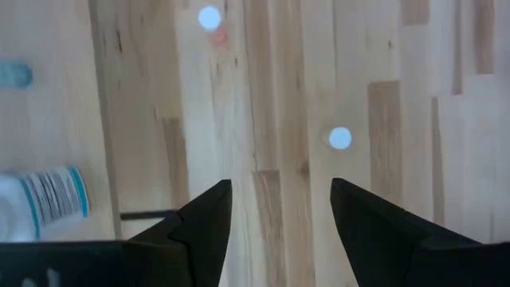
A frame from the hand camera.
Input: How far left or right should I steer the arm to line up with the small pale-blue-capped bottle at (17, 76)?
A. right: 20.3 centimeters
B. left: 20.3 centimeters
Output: B
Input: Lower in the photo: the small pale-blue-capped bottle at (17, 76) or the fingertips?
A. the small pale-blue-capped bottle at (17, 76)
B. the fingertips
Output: B
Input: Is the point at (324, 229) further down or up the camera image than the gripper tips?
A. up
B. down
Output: B
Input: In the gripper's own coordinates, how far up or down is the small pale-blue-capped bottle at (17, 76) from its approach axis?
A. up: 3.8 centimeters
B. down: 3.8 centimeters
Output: A
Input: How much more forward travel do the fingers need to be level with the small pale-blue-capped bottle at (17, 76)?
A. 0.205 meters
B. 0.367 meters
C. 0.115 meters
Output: C
